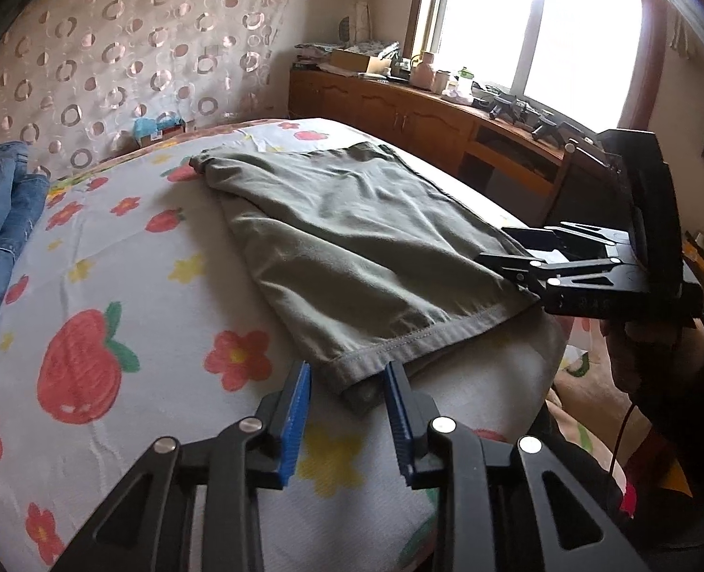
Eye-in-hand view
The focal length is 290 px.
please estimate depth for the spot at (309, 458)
approximately 10.2 centimeters
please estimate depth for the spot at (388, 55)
approximately 138.1 centimeters
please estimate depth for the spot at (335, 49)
approximately 139.3 centimeters
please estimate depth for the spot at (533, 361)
approximately 15.1 centimeters
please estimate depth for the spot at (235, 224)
approximately 17.8 centimeters
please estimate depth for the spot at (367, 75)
approximately 134.5 centimeters
